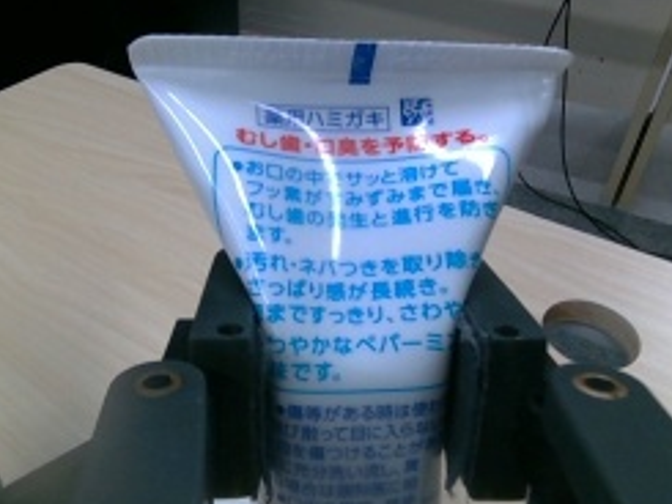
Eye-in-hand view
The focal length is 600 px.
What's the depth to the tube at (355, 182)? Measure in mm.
Around 80 millimeters.
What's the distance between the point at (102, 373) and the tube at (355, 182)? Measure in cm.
That's roughly 27.0 centimeters.
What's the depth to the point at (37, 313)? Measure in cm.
The depth is 33.8 centimeters.
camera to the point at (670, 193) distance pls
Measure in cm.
143.0 centimeters or so.
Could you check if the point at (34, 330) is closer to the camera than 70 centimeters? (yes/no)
Yes.
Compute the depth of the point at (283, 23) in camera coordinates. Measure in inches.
I'd say 64.6 inches.
